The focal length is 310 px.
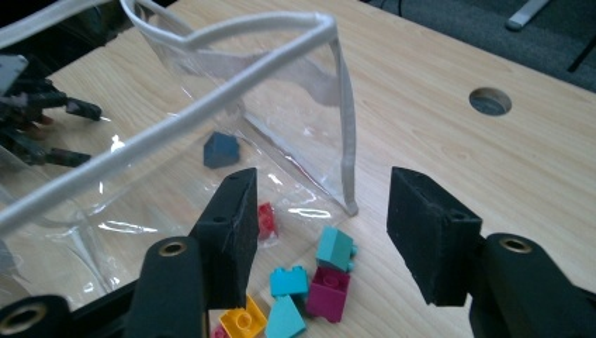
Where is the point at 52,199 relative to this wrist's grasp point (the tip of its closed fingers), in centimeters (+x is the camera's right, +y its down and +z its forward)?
(-10.2, 0.3, 0.3)

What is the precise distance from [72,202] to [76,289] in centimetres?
10.8

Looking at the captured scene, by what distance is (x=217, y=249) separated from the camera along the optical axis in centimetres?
7.1

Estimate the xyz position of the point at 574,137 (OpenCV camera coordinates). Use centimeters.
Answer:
(31.4, -3.7, 34.2)

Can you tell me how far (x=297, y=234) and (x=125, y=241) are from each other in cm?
18.5

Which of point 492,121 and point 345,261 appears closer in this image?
point 345,261

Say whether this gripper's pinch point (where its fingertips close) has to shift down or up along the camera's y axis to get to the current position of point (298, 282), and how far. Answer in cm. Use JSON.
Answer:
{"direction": "down", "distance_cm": 8.7}

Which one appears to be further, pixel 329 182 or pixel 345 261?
pixel 329 182

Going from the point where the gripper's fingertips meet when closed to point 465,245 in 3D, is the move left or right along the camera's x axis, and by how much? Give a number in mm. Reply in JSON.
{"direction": "right", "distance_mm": 31}

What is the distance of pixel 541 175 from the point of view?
1.058ft

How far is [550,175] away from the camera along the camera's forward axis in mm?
322

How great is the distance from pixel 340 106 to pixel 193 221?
214 mm

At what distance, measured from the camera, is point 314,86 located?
0.21 meters

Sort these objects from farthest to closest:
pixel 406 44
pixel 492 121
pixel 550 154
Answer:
1. pixel 406 44
2. pixel 492 121
3. pixel 550 154

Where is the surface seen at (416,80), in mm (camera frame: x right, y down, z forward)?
(162, -120, 410)

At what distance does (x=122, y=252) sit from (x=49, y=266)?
0.258ft

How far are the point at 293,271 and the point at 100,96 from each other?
39.6 centimetres

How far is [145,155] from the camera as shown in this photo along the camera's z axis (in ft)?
0.42

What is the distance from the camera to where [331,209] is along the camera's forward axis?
0.32 meters

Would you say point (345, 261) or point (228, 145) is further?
point (228, 145)

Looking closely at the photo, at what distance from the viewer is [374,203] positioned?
323 mm

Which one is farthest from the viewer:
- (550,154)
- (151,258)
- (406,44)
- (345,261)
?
(406,44)

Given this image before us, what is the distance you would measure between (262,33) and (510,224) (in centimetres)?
29.2

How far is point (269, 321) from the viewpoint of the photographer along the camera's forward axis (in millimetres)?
245

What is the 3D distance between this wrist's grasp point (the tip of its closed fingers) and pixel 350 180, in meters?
0.16

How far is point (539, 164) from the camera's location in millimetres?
329

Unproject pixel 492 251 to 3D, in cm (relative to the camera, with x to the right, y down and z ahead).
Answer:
(4.2, 1.7, 6.4)
